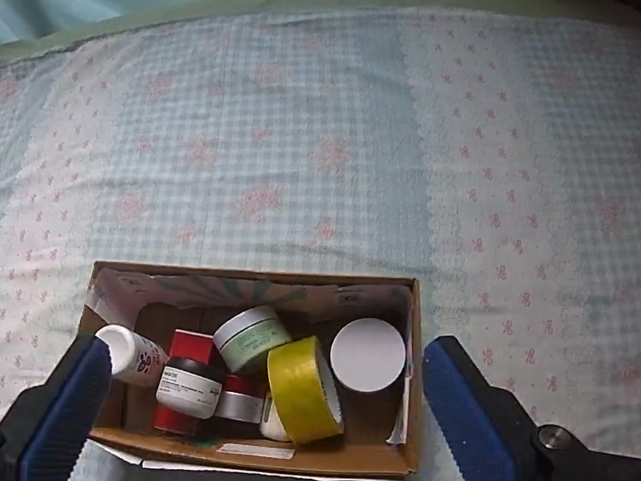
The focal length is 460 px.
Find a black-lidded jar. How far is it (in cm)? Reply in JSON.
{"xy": [191, 384], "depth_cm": 37.8}
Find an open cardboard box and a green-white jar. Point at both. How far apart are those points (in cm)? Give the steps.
Open cardboard box: pixel (262, 458), depth ~ 34.9 cm
Green-white jar: pixel (252, 339), depth ~ 41.3 cm
Gap in the image plane ~ 9.1 cm
Depth gap = 41.3 - 34.9 = 6.4 cm
Total distance = sqrt(gap in the image plane**2 + depth gap**2) = sqrt(9.1**2 + 6.4**2) = 11.1 cm
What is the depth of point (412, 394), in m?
0.340
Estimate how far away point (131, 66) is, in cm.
71.2
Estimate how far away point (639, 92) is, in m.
0.487
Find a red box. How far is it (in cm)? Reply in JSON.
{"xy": [191, 346], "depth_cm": 44.6}
